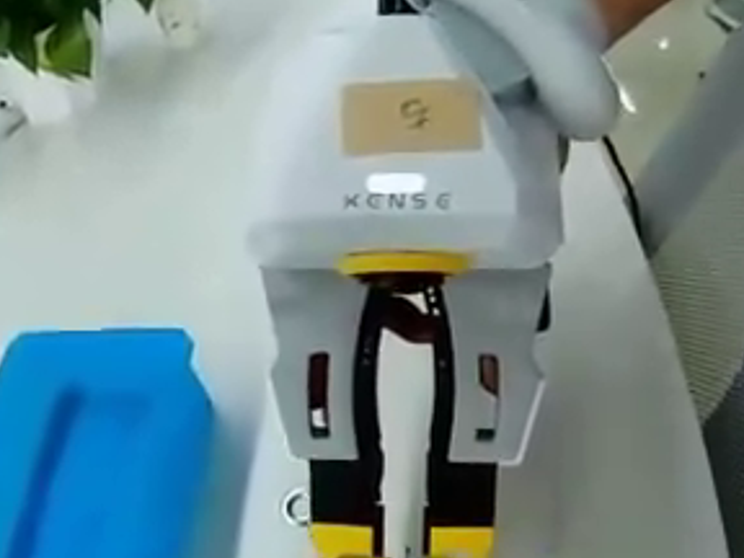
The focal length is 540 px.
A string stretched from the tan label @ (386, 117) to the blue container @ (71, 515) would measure 10.2 inches.
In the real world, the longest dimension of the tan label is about 1.0 inches.
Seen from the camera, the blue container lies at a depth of 9.1 inches.
